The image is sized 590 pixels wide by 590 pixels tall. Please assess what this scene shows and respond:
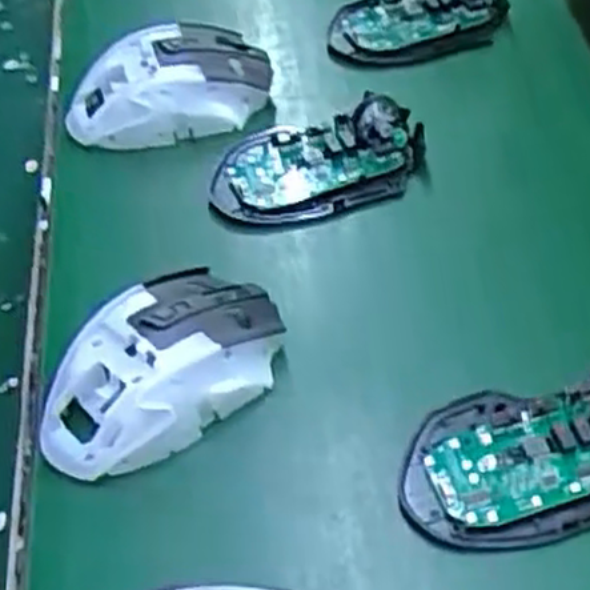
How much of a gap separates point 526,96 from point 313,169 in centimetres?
13.9

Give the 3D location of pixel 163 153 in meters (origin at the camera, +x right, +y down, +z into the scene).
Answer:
(-0.071, -0.076, 0.549)

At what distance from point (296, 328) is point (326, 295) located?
0.080ft

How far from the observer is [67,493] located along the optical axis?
0.402m

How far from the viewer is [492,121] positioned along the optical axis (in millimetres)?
559

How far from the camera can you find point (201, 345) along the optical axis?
1.337 feet

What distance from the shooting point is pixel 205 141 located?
54.9cm

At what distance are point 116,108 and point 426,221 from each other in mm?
183

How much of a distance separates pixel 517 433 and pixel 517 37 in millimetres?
296

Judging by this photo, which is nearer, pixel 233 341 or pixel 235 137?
pixel 233 341

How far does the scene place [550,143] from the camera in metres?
0.549

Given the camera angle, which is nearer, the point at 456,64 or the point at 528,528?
the point at 528,528

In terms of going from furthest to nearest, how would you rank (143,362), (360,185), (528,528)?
(360,185), (143,362), (528,528)

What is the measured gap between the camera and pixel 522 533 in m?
0.365

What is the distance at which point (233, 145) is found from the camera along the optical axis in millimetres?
541

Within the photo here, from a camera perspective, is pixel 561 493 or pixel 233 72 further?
pixel 233 72

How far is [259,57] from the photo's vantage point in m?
0.560

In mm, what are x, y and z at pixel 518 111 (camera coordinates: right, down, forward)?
(128, -105, 558)

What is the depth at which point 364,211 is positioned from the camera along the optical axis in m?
0.506

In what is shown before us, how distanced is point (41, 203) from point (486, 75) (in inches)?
10.31

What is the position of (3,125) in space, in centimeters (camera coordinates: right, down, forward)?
(-15.9, -9.2, 56.2)

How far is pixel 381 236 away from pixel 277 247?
55mm

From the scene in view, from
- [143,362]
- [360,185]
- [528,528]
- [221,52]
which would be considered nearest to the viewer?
[528,528]
